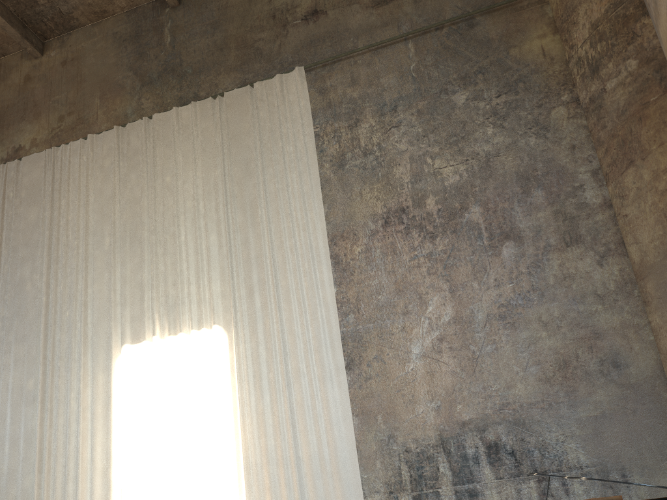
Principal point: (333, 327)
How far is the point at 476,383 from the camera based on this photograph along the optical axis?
759cm

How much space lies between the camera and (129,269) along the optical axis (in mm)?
9526

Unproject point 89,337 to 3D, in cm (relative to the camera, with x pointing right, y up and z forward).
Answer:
(-402, -17, 944)

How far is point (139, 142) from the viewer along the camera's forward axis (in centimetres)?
1023

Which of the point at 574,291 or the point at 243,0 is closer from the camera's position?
the point at 574,291

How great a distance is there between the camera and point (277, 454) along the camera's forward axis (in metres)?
7.94

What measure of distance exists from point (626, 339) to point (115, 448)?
24.1 feet

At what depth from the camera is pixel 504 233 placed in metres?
8.04

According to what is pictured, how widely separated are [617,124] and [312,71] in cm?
495

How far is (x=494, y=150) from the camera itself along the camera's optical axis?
8424 millimetres

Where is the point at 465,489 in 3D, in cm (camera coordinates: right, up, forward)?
(168, -206, 728)

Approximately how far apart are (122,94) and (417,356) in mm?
7678

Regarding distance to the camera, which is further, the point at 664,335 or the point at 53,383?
the point at 53,383

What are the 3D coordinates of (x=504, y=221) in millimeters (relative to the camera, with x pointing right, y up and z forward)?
(2415, 1494, 8086)

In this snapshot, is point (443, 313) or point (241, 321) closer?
point (443, 313)

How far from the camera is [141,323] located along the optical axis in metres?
9.17

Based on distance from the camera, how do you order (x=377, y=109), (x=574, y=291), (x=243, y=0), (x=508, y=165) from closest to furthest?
(x=574, y=291)
(x=508, y=165)
(x=377, y=109)
(x=243, y=0)

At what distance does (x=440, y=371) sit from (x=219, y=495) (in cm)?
354

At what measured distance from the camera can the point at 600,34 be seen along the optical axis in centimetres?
784

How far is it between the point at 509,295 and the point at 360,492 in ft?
10.9

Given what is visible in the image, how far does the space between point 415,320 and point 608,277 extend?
8.40 feet

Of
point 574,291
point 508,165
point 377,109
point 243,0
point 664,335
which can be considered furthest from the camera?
point 243,0

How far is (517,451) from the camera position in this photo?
723cm
